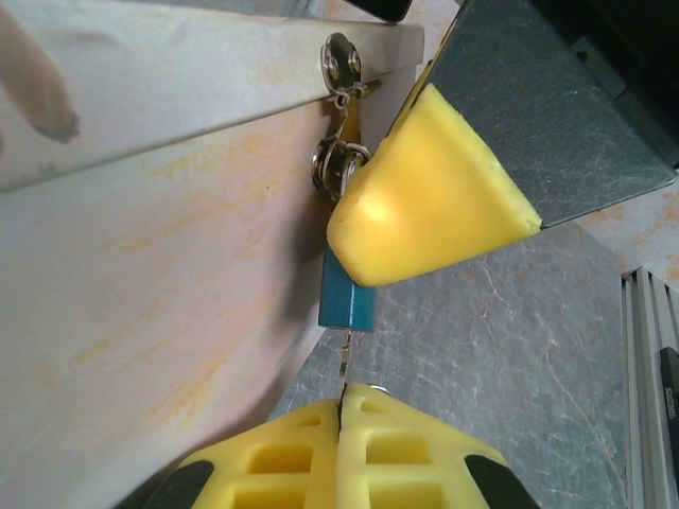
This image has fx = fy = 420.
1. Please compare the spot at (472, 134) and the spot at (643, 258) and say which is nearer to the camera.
the spot at (472, 134)
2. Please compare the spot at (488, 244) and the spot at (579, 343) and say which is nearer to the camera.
the spot at (488, 244)
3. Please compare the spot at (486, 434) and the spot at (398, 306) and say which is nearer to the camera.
the spot at (486, 434)
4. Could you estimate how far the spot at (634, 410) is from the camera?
around 35.8 cm
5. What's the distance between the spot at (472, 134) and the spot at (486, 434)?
around 23.6 cm
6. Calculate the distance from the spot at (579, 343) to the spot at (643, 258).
around 34.8 cm
